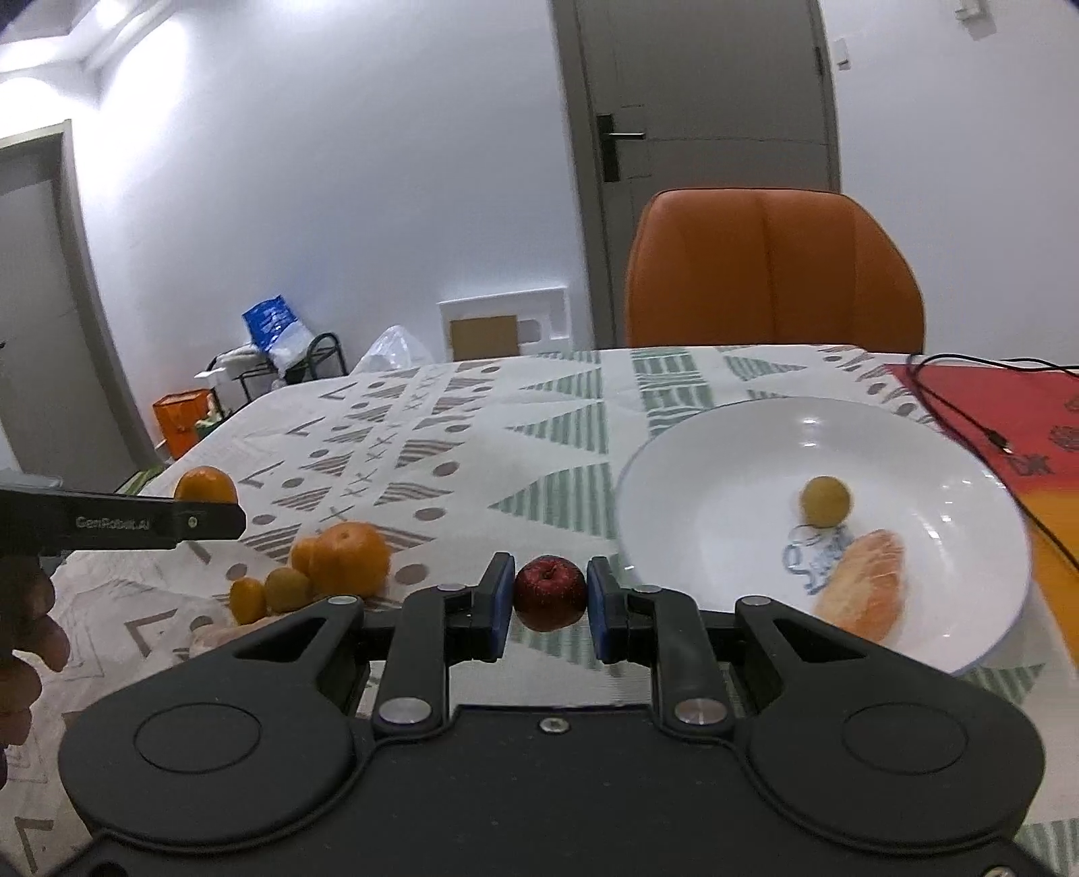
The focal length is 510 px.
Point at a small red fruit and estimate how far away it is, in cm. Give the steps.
Pixel: (548, 585)
Opposite edges: (550, 556), (550, 631)
Size in the image = 631 − 556 = 75 px
True size ≈ 1.9 cm
Depth = focal length × true size / size in the image = 510 × 1.9 / 75 = 12.9 cm
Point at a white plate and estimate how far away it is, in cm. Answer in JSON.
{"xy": [709, 519], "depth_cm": 25.3}
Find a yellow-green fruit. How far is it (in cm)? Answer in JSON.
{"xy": [826, 498], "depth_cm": 22.8}
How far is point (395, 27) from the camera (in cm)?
124.4
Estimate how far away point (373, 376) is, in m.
0.54
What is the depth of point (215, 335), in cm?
193.9
